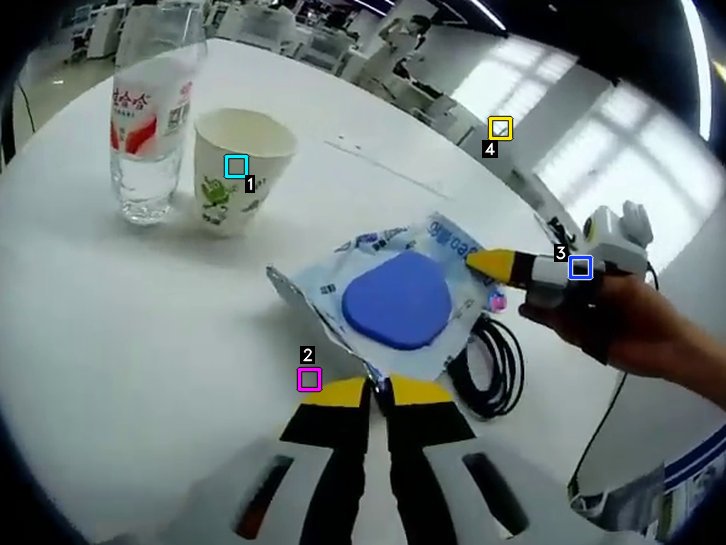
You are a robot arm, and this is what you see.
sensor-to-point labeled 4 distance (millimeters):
2838
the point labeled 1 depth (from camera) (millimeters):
132
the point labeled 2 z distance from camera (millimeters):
160
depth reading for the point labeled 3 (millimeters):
157
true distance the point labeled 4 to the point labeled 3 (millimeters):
3745
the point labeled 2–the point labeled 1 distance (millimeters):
140
